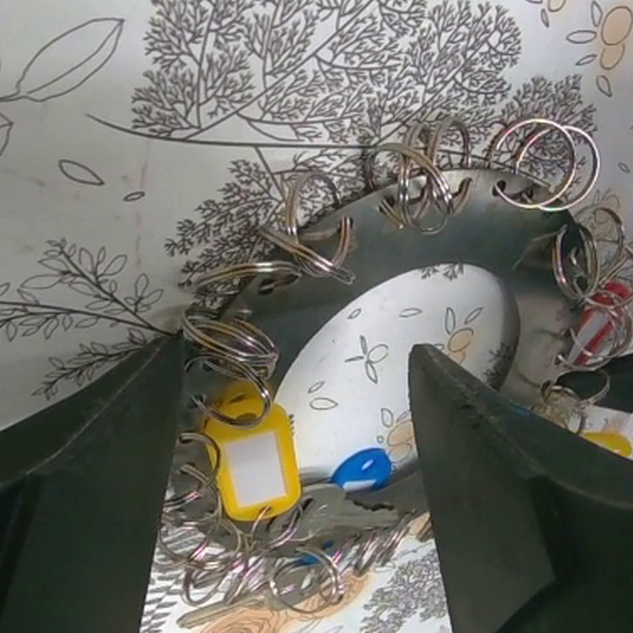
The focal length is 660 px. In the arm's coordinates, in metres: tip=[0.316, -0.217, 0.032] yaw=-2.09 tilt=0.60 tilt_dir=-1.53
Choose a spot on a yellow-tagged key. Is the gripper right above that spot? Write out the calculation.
Yellow-tagged key: pixel (257, 479)
Going straight down, the gripper lands at: (266, 323)
Gap right in the picture ≈ -0.007 m
Gap up in the picture ≈ -0.047 m
Picture right, in the arm's axes = (cos(yaw), sin(yaw)) = (cos(-2.09), sin(-2.09)) = (-0.496, -0.868)
Picture up, in the arm's axes = (-sin(yaw), cos(yaw)) = (0.868, -0.496)
Move = gap right × picture right + gap up × picture up = -0.007 × (-0.496, -0.868) + (-0.047) × (0.868, -0.496) = (-0.037, 0.029) m
Goal = tip + move = (0.316, -0.217) + (-0.037, 0.029) = (0.279, -0.188) m
Distance to move = √((-0.037)² + 0.029²) = 0.047 m
Lined up (within 0.02 m)? 0.047 ≥ 0.02, so no
